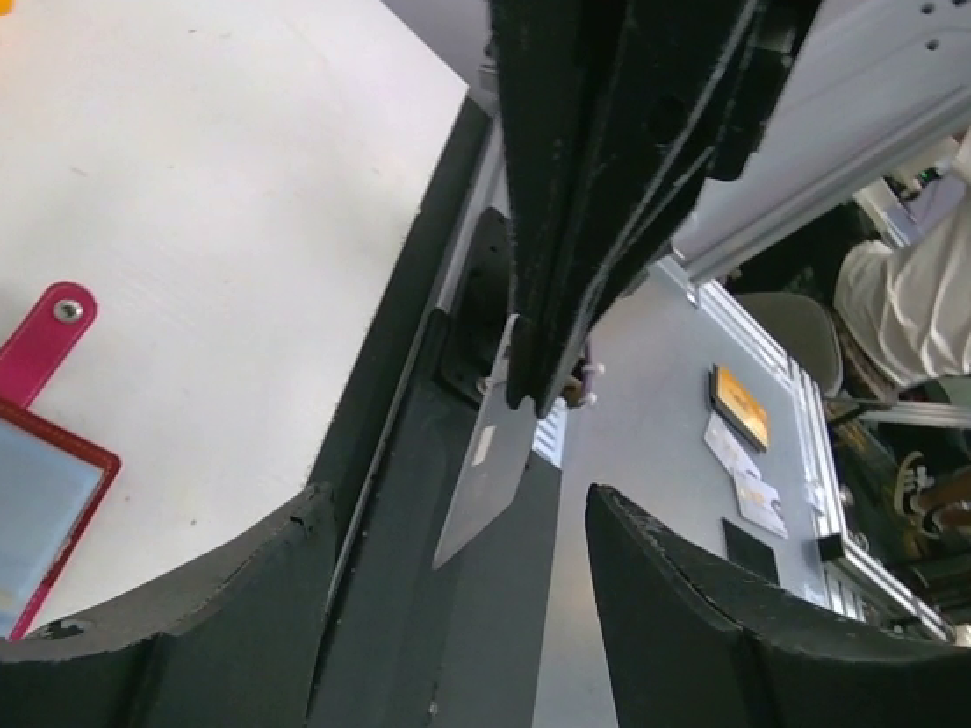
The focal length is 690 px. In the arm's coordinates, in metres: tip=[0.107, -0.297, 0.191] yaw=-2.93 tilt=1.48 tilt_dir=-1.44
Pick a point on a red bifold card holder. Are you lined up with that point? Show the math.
Red bifold card holder: at (2, 488)
Spot straight below the gripper: (153, 655)
Offset right in the picture ~ -0.068 m
Offset up in the picture ~ 0.048 m
Picture right, in the arm's axes = (cos(yaw), sin(yaw)) = (cos(-2.93), sin(-2.93)) = (-0.978, -0.210)
Picture up, in the arm's axes = (-sin(yaw), cos(yaw)) = (0.210, -0.978)
Move = offset right * picture right + offset up * picture up = -0.068 * (-0.978, -0.210) + 0.048 * (0.210, -0.978) = (0.077, -0.033) m
Target = tip + move = (0.107, -0.297) + (0.077, -0.033) = (0.184, -0.330) m
Length of the move = sqrt(0.077**2 + (-0.033)**2) = 0.084 m
Lined up (within 0.02 m)? 0.084 >= 0.02, so no
